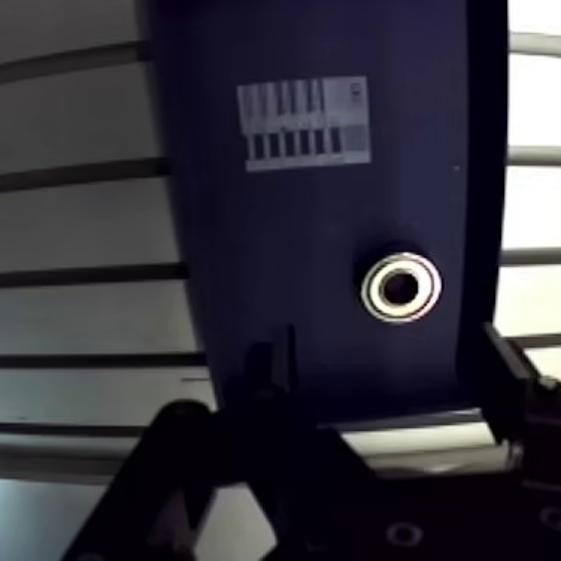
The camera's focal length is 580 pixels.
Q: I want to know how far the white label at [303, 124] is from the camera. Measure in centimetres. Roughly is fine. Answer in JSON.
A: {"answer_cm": 22}
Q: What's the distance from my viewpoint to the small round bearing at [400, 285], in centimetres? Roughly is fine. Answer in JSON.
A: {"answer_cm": 25}
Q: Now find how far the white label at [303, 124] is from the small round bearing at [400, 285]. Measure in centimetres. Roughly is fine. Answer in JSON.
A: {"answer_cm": 8}
